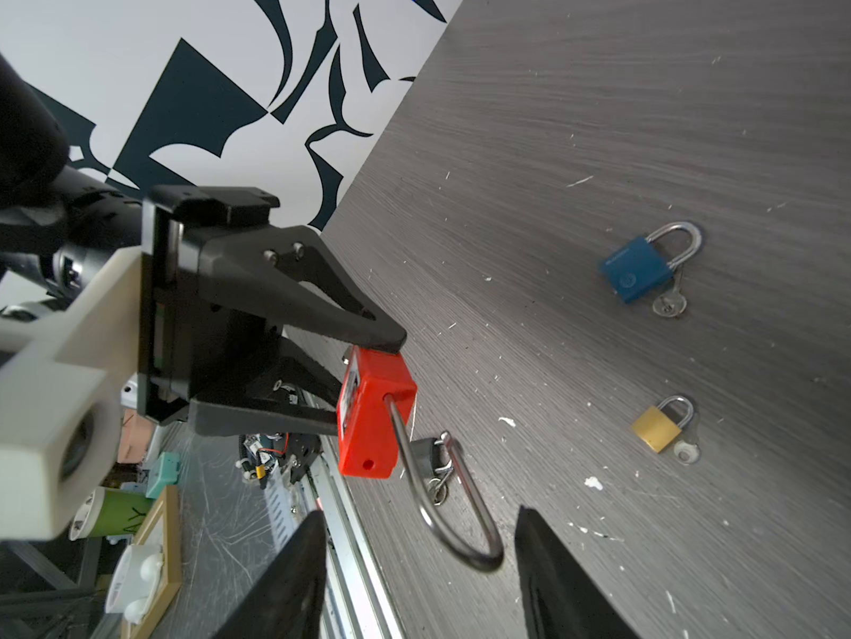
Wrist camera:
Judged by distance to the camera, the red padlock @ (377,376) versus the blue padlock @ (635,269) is closer.
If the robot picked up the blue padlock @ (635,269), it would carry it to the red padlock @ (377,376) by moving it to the left in the frame.
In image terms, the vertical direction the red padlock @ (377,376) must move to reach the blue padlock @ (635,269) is up.
